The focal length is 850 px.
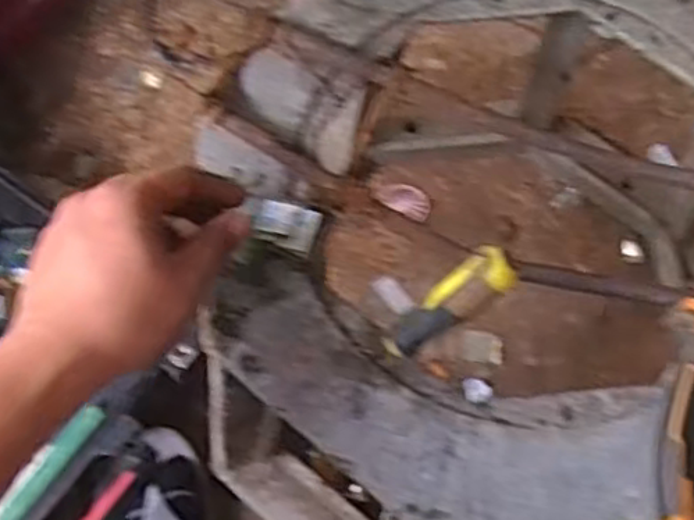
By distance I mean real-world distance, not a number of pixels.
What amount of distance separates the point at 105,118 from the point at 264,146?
485 millimetres

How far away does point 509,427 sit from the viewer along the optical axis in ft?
1.49

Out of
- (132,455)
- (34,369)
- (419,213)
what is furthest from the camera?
(419,213)

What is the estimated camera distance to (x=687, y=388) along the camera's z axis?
433 mm

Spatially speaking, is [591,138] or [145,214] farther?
[591,138]

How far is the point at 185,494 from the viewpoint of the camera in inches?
29.37

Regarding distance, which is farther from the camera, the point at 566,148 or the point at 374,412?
the point at 566,148

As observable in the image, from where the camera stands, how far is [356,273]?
0.85 meters

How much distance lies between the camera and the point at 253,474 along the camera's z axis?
77.7 cm

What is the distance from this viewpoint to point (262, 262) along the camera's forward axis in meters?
0.48

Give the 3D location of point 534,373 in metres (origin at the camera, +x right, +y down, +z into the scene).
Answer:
(0.183, 0.111, 0.824)

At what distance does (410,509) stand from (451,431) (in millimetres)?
46

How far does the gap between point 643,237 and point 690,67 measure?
342 millimetres

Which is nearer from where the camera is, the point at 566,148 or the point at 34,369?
the point at 34,369

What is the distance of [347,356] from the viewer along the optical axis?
0.47m

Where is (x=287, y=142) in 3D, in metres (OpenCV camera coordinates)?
(-0.037, -0.072, 0.519)

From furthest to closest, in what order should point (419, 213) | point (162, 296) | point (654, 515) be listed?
point (419, 213), point (654, 515), point (162, 296)

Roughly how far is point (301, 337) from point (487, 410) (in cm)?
11.0

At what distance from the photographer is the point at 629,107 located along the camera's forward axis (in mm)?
939

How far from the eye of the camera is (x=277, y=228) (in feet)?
1.59

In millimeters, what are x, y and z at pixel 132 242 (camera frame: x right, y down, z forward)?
(-93, -8, 372)

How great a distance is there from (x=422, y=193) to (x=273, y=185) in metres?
0.41

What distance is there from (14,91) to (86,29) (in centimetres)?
10.8
